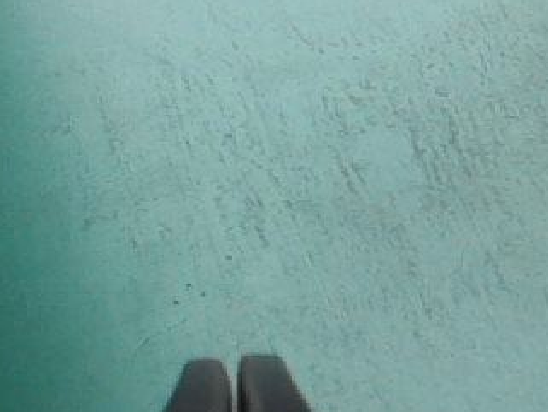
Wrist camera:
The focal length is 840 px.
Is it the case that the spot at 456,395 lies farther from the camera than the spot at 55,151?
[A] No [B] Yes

[A]

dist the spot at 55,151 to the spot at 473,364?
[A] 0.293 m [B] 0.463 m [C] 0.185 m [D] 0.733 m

[A]

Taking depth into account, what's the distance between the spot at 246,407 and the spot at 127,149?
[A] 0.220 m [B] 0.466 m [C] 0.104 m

[B]

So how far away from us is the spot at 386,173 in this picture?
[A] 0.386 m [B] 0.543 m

[B]

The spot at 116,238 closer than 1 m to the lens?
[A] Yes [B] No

[A]

